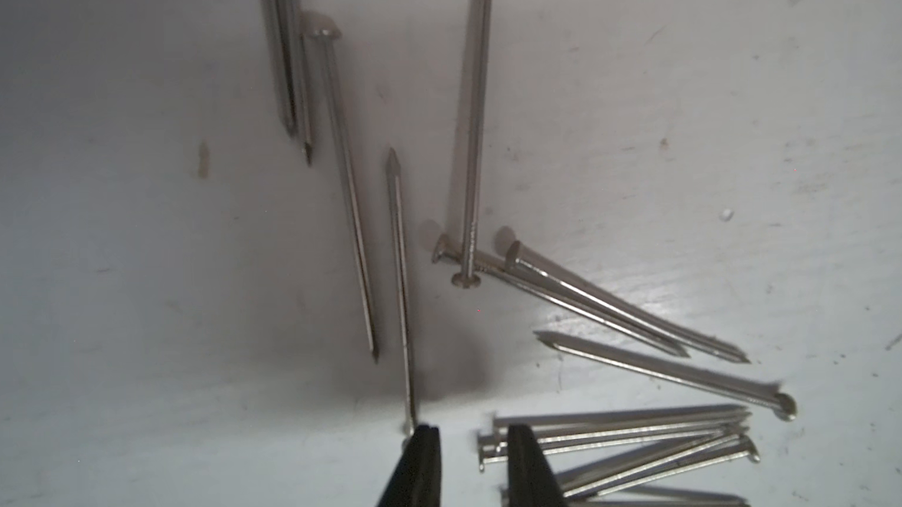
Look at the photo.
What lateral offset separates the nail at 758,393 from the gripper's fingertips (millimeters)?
Right: 80 mm

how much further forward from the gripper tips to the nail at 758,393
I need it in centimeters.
1.8 cm

